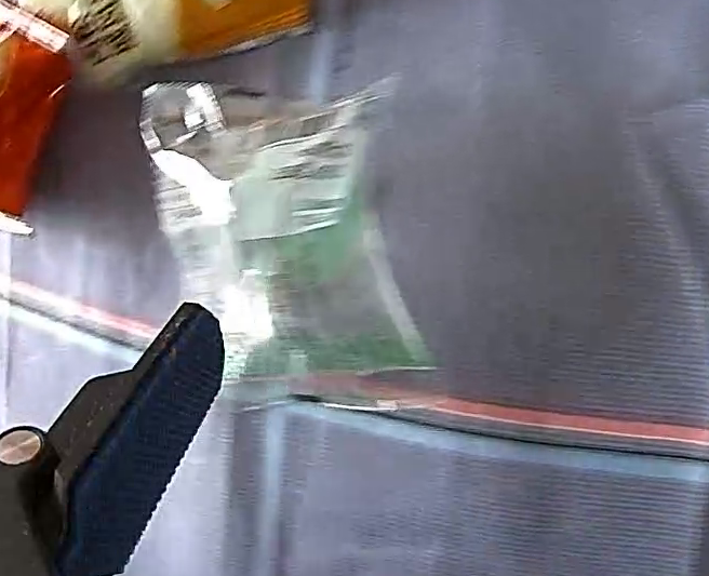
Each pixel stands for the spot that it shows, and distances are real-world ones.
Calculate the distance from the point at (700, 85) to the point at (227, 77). About 15.1 centimeters.
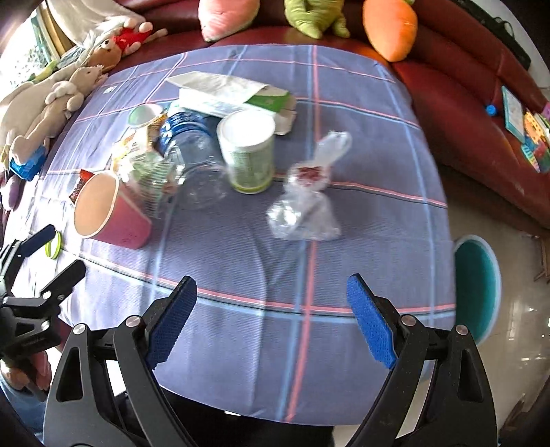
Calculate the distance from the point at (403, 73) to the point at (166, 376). About 98.0 centimeters.
